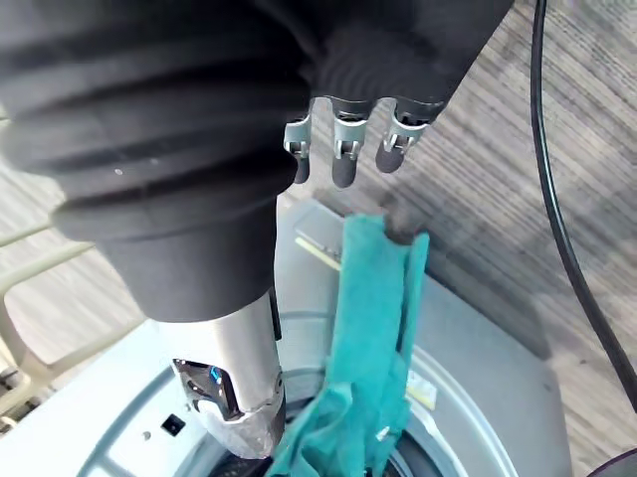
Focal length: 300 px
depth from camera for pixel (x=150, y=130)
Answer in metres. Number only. 0.044
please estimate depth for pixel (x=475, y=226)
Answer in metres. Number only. 0.495
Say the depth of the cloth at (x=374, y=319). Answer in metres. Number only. 0.390
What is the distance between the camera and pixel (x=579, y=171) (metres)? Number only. 0.399
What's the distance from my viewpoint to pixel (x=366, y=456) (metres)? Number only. 0.332
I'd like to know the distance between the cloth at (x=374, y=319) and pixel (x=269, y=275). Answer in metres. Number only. 0.342
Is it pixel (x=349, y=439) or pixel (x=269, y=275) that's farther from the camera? pixel (x=349, y=439)
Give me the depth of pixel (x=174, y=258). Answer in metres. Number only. 0.054
